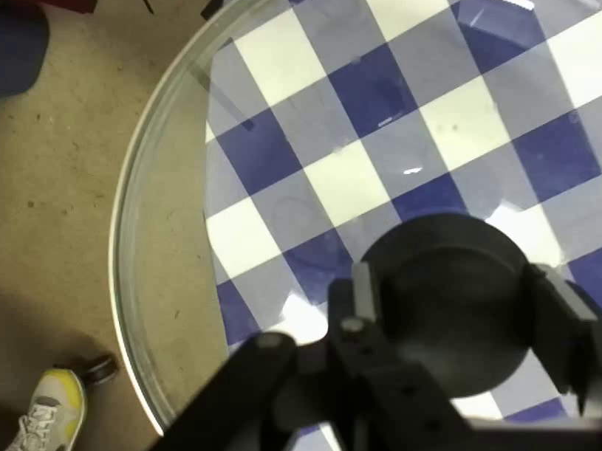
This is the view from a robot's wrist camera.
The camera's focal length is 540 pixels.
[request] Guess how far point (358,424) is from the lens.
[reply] It's roughly 0.106 m from the lens.
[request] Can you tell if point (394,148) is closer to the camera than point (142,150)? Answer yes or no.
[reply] no
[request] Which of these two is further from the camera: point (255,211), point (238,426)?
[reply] Point (255,211) lies farther out.
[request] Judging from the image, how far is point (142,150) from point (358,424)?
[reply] Best guess: 0.145 m.
